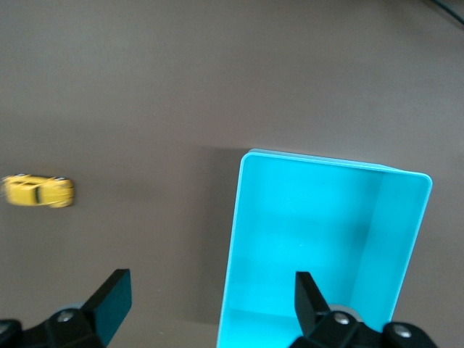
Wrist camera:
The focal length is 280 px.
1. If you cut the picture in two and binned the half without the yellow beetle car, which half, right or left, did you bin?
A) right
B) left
A)
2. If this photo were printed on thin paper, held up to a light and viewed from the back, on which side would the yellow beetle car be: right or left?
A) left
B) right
B)
